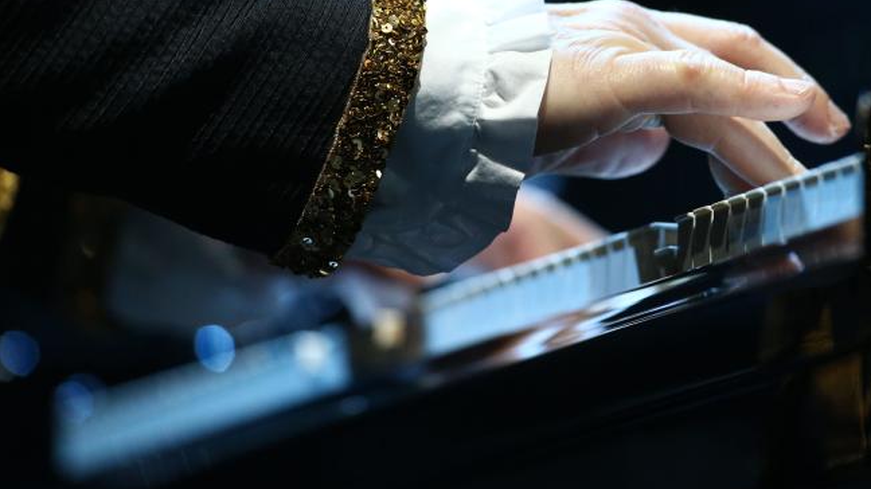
Which has the larger depth value, the white ruffled cuff at [461, 129] or the piano keyboard at [445, 324]? The piano keyboard
How far apart, point to point, are the piano keyboard at [445, 324] and the white ruffled cuff at [461, 129]? 494mm
